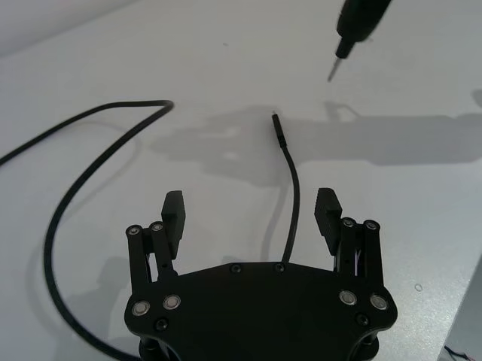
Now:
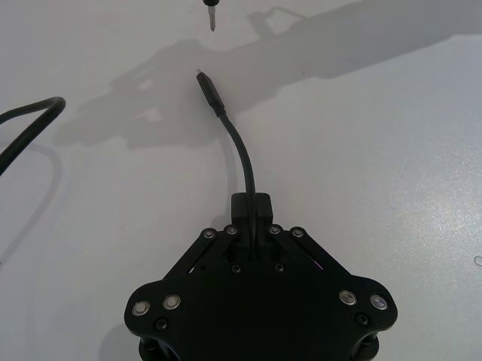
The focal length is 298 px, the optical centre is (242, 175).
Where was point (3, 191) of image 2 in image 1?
[121, 169]
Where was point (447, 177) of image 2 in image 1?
[444, 256]
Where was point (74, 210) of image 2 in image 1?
[162, 195]
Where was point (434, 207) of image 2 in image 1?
[426, 274]
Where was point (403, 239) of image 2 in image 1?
[394, 288]
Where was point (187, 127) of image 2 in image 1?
[254, 164]
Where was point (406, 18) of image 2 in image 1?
[442, 131]
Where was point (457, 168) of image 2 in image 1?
[454, 252]
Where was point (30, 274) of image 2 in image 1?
[125, 226]
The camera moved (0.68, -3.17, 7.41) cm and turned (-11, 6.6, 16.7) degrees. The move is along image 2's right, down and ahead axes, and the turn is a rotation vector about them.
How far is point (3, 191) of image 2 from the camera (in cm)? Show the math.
Same point in image 1: (121, 169)
Lens distortion: small
Without the rotation = (121, 169) rotated by (11, -6.6, -16.7) degrees = (73, 153)
Disparity in x = 73 - 3 = 70 px
Pixels from centre = 73 - 242 = -169 px
Depth = (focal length * move right - pixels from centre * move ahead) / disparity = (298 * 0.68 - (-169) * 7.41) / 70 = (202.64 - (-1252.29)) / 70 = 1454.93 / 70 = 20.8 cm
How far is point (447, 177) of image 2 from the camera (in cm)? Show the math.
Same point in image 1: (444, 256)
Lens distortion: small
Without the rotation = (444, 256) rotated by (11, -6.6, -16.7) degrees = (401, 143)
Disparity in x = 401 - 447 = -46 px
Pixels from centre = 401 - 242 = 159 px
Depth = (focal length * move right - pixels from centre * move ahead) / disparity = (298 * 0.68 - 159 * 7.41) / (-46) = (202.64 - 1178.19) / (-46) = -975.55 / (-46) = 21.2 cm
